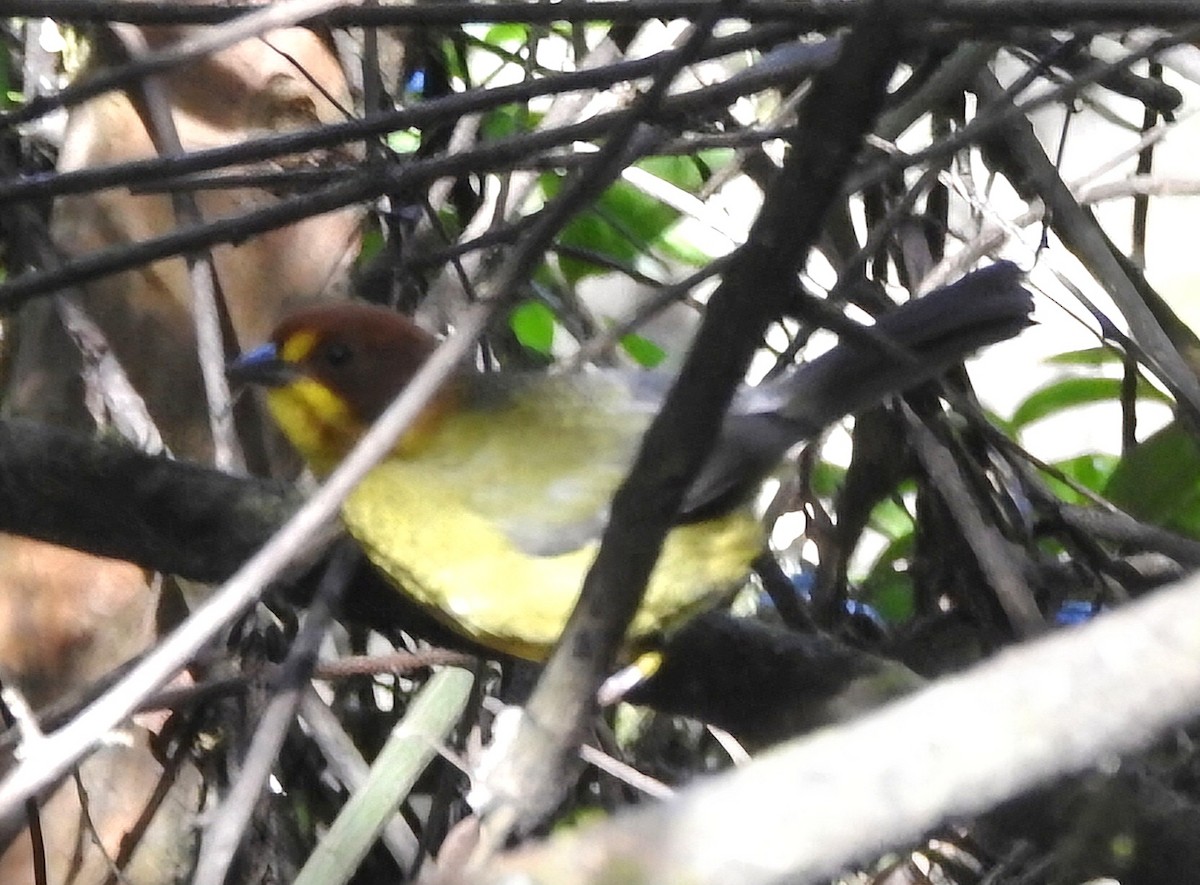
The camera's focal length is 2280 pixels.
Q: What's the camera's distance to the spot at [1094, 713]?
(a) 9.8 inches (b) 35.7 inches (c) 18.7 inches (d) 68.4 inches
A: a
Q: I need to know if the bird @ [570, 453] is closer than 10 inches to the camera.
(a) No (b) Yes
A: a
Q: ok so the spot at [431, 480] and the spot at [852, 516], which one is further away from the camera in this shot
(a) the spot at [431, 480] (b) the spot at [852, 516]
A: b
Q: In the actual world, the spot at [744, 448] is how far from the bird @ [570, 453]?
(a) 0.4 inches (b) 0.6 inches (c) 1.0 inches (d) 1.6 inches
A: d
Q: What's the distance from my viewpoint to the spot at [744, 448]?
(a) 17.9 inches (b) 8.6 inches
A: a
